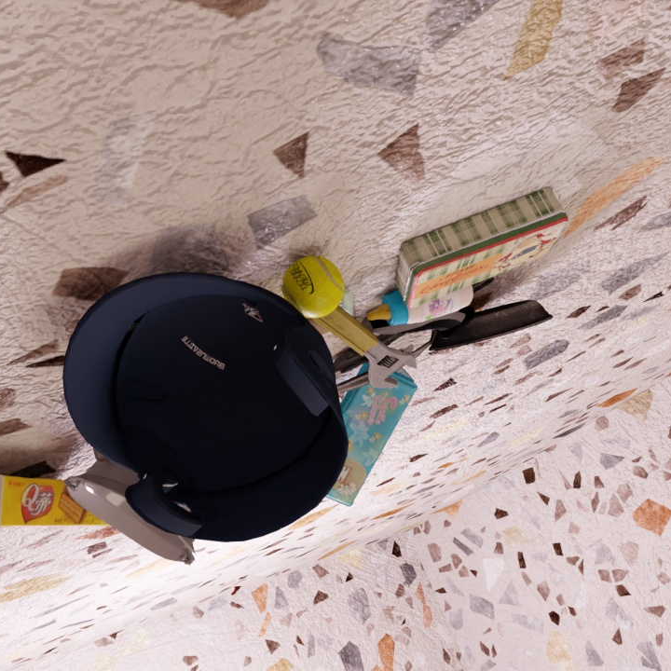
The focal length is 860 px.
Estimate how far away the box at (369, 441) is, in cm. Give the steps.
Edges: (401, 369), (329, 499)
Real size across the line of sight ≈ 23.9 cm
Apparent size = √((401 - 329)² + (499 - 369)²) = 149 px
Depth = focal length · real size / apparent size = 860 · 23.9 / 149 = 137.9 cm
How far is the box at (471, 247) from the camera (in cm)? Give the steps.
Edges: (396, 279), (566, 213)
Real size across the line of sight ≈ 22.3 cm
Apparent size = √((566 - 396)² + (279 - 213)²) = 182 px
Depth = focal length · real size / apparent size = 860 · 22.3 / 182 = 105.4 cm
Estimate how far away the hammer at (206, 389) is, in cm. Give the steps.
Edges: (69, 409), (340, 409)
Real size across the line of sight ≈ 31.9 cm
Apparent size = 340 - 69 = 271 px
Depth = focal length · real size / apparent size = 860 · 31.9 / 271 = 101.2 cm
